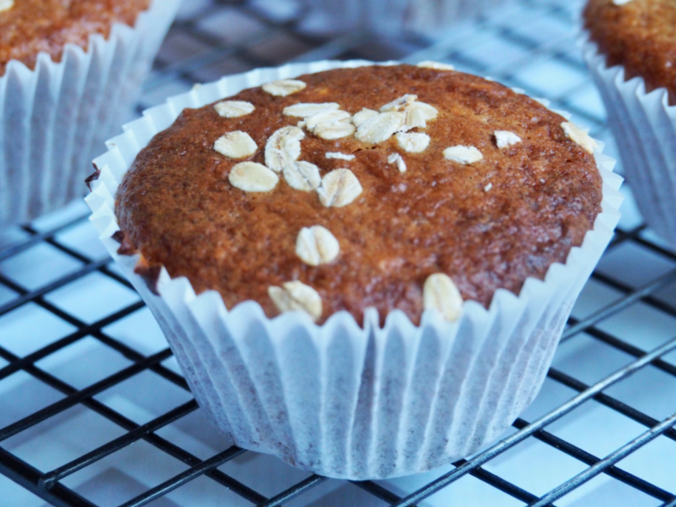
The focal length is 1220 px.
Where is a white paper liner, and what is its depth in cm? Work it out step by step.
Pixel: (346, 361)
Endpoints: (103, 240), (537, 390)
Size in the image = sqrt((537 - 103)^2 + (390 - 240)^2) = 459 px
Physical size ≈ 5.9 cm
Distance = focal length * physical size / size in the image = 1220 * 5.9 / 459 = 15.7 cm
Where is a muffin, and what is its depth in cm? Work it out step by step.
Pixel: (359, 253)
Endpoints: (99, 228), (586, 277)
Size in the image = sqrt((586 - 99)^2 + (277 - 228)^2) = 489 px
Physical size ≈ 6.4 cm
Distance = focal length * physical size / size in the image = 1220 * 6.4 / 489 = 16.0 cm
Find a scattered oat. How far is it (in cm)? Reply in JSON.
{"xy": [309, 109], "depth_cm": 17.5}
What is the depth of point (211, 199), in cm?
16.0
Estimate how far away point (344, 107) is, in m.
0.176
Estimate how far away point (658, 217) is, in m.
0.208
